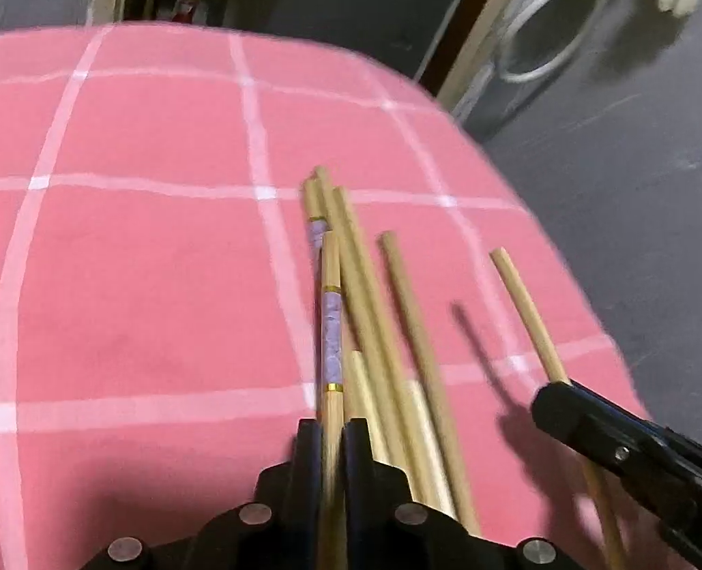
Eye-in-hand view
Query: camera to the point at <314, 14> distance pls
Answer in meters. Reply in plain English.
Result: Looks like 0.914 meters.
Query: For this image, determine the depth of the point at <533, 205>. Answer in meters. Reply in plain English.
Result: Looks like 0.827 meters.
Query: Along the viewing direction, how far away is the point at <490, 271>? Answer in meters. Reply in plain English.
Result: Its depth is about 0.225 meters.
